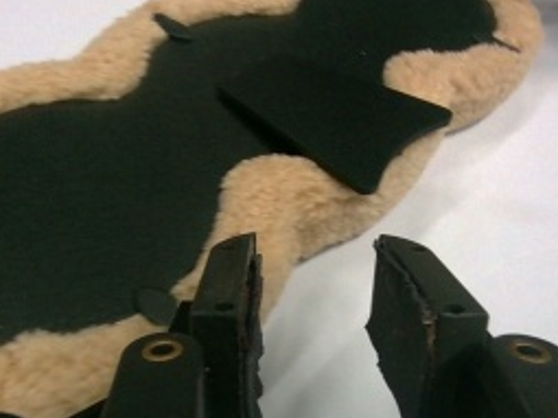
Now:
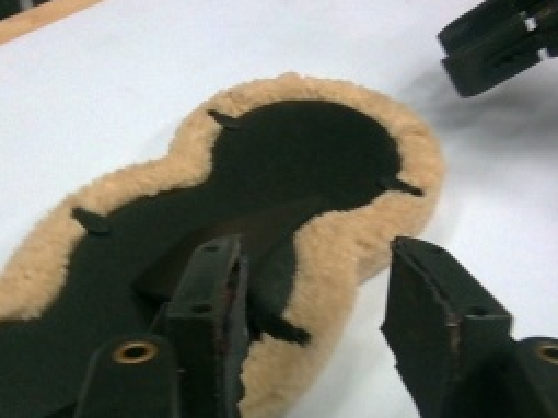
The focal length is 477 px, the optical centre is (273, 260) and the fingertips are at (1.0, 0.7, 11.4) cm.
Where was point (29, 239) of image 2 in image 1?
[109, 30]
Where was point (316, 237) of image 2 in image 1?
[409, 68]
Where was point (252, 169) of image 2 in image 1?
[342, 8]
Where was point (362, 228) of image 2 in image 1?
[457, 68]
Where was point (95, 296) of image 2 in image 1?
[176, 90]
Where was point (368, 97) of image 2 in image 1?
out of view
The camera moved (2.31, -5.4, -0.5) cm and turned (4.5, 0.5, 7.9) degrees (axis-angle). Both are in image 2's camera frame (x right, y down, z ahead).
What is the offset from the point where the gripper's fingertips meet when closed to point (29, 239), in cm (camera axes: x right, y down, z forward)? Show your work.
Same point in image 1: (109, 30)
Lens distortion: small
With the camera's turn undone = (109, 30) rotated by (-4.5, -0.5, -7.9) degrees = (83, 98)
Parallax in y = 98 - 239 = -141 px
Pixels from centre = 98 - 260 = -162 px
Depth = (focal length * move down - pixels from centre * move ahead) / parallax = (477 * (-5.4) - (-162) * (-0.5)) / (-141) = (-2575.8 - 81) / (-141) = -2656.8 / (-141) = 18.8 cm
Right of the camera = (x - centre x) * depth / focal length = (29 - 273) * 18.8 / 477 = -9.6 cm
Down from the camera = (y - centre y) * depth / focal length = (239 - 260) * 18.8 / 477 = -0.8 cm
From the fingertips = (right, down, depth) - fingertips = (-9.6, -0.8, 18.8) - (1.0, 0.7, 11.4) = (-10.6, -1.5, 7.4) cm
Between the fingers? no
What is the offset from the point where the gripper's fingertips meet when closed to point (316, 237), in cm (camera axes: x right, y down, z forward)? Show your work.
Same point in image 1: (409, 68)
Lens distortion: small
With the camera's turn undone = (409, 68) rotated by (-4.5, -0.5, -7.9) degrees = (376, 95)
Parallax in y = 95 - 237 = -142 px
Pixels from centre = 95 - 260 = -165 px
Depth = (focal length * move down - pixels from centre * move ahead) / parallax = (477 * (-5.4) - (-165) * (-0.5)) / (-142) = (-2575.8 - 82.5) / (-142) = -2658.3 / (-142) = 18.7 cm
Right of the camera = (x - centre x) * depth / focal length = (316 - 273) * 18.7 / 477 = 1.7 cm
Down from the camera = (y - centre y) * depth / focal length = (237 - 260) * 18.7 / 477 = -0.9 cm
From the fingertips = (right, down, depth) - fingertips = (1.7, -0.9, 18.7) - (1.0, 0.7, 11.4) = (0.7, -1.6, 7.3) cm
Between the fingers? no
